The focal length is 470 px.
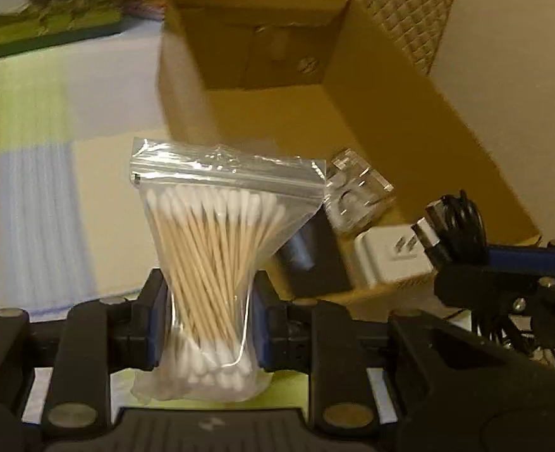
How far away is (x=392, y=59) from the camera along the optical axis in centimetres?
44.2

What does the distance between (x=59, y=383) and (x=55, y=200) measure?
13.85 inches

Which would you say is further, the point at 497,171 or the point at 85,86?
the point at 85,86

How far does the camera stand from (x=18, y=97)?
1.429 ft

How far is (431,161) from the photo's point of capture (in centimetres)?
41.9

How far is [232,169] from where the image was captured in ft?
0.56

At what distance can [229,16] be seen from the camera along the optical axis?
442 millimetres

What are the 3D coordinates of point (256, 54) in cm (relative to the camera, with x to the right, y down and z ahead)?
(-2.1, -18.6, 49.4)

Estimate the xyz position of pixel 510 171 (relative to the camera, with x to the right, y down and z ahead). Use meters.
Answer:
(0.470, -0.095, 0.862)

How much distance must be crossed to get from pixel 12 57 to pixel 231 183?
456 mm

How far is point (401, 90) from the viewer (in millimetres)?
439

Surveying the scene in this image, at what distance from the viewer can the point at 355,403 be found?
68 millimetres

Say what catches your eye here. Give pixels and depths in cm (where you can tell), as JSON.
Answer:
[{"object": "cable", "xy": [456, 222]}, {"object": "swab bag", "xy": [219, 244], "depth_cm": 15.8}, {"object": "box", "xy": [414, 118], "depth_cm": 43.0}]

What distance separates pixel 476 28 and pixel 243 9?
0.61 meters

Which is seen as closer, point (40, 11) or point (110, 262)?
point (110, 262)

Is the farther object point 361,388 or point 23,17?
point 23,17

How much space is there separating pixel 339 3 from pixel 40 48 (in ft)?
1.17

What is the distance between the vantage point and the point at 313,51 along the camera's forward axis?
0.52 meters
